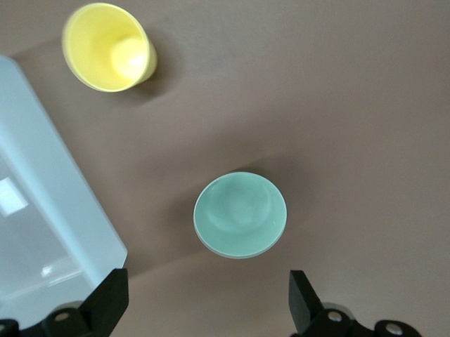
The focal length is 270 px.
<question>Which way, up or down in its own camera frame, should the end effector shift to point directly at the yellow cup? Reply in plain English.</question>
<answer>Up, in its own frame.</answer>
<question>How far to the left or right of where the gripper is pointing is the yellow cup? Reply in plain English.</question>
<answer>Maybe 12.8 cm to the left.</answer>
<question>How far must the end effector move forward until its tips are level with the yellow cup? Reply in plain English.</question>
<answer>About 17.1 cm.</answer>
